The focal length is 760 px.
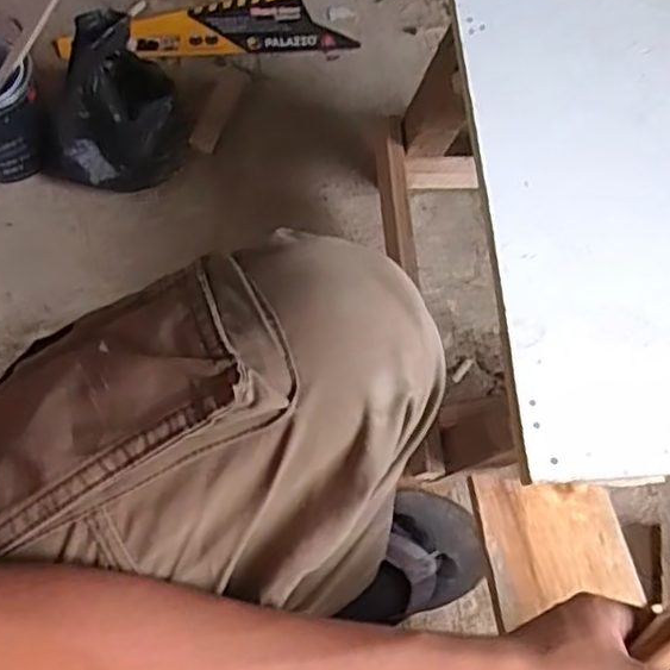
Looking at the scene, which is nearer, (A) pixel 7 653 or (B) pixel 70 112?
(A) pixel 7 653

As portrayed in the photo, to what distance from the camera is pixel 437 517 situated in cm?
77.1

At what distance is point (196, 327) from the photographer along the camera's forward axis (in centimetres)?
29.9

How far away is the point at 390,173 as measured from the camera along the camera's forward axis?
0.795 m

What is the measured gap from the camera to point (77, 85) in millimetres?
776

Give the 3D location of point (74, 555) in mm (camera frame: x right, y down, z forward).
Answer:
(-107, 90, 314)

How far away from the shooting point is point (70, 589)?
0.298 meters

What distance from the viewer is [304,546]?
341mm

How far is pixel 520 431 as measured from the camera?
1.812 ft

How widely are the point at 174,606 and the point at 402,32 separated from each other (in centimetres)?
85.3

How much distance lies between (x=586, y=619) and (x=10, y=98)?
2.193 feet

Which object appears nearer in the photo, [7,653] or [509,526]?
[7,653]

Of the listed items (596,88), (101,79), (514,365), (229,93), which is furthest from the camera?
(229,93)

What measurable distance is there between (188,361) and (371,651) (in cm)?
15.5

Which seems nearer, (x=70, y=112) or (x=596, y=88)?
(x=596, y=88)

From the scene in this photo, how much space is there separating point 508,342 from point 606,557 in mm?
186

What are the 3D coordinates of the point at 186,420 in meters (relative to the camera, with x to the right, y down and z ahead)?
(-0.057, 0.032, 0.291)

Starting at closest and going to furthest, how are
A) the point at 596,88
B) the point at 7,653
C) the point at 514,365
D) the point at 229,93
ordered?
the point at 7,653
the point at 514,365
the point at 596,88
the point at 229,93

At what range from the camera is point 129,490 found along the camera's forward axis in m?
0.305

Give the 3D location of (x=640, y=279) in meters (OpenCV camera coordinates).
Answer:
(0.235, -0.044, 0.602)

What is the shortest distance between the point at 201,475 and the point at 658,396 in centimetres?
39.4

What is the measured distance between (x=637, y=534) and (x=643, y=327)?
31.6 cm

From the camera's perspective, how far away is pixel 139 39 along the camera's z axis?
3.019ft
